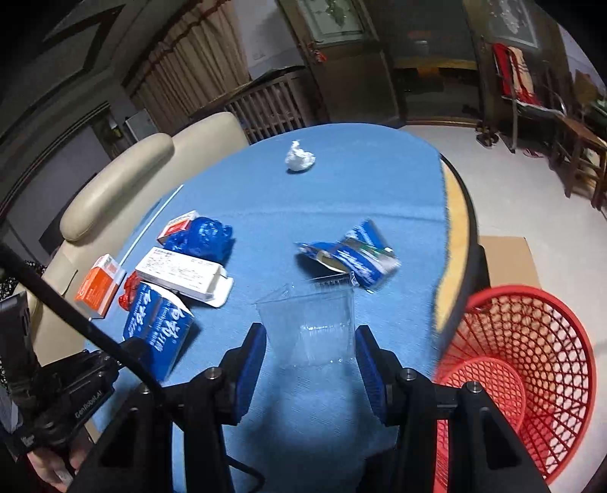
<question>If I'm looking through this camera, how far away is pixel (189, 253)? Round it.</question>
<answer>About 10 inches.</answer>
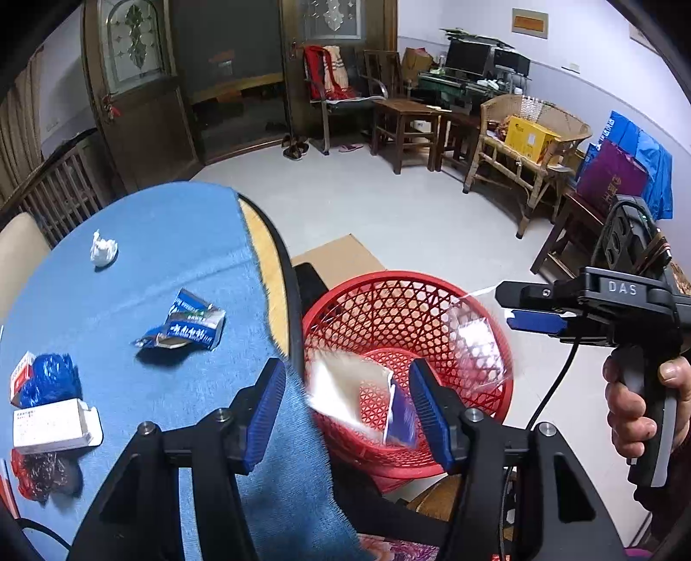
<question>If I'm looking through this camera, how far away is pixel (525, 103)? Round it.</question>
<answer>About 41 inches.</answer>
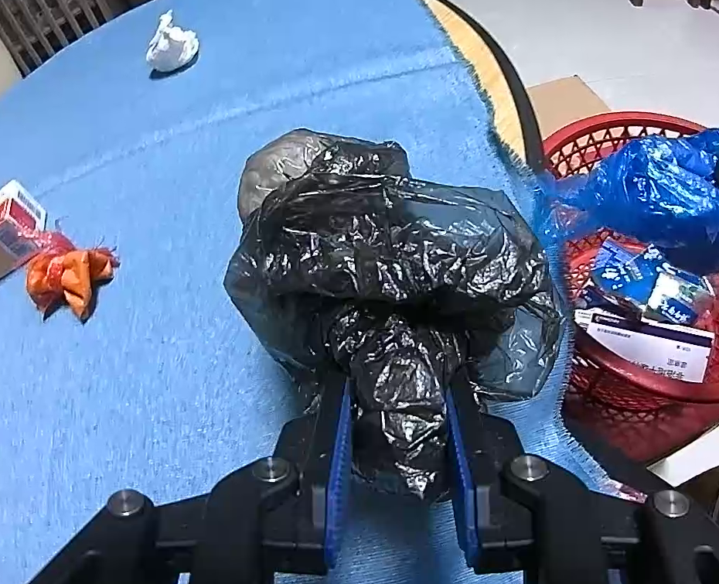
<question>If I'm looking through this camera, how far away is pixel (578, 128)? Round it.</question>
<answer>About 12 inches.</answer>
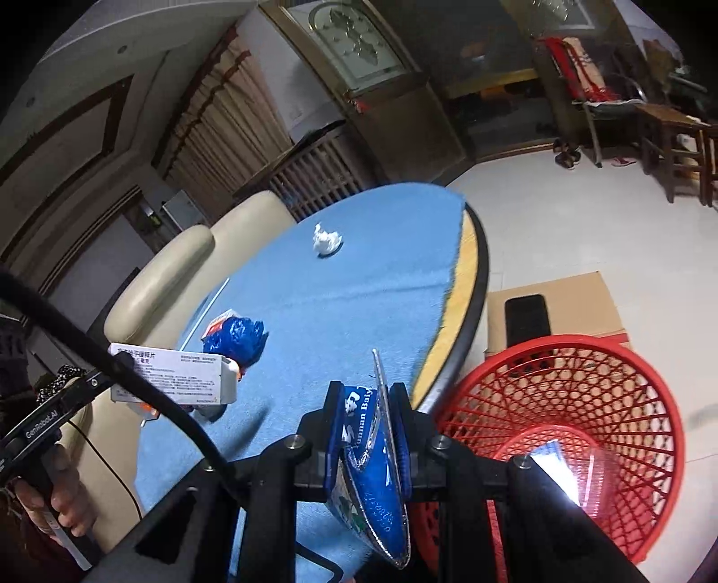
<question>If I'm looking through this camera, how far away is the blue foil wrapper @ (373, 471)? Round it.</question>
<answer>About 4 inches.</answer>
